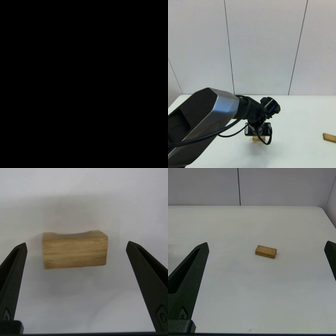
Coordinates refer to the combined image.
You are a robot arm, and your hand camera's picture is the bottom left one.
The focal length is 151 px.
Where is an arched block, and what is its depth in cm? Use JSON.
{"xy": [75, 250], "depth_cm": 12.7}
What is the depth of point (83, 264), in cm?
13.2
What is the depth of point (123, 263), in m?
0.171
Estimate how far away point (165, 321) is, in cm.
7.6
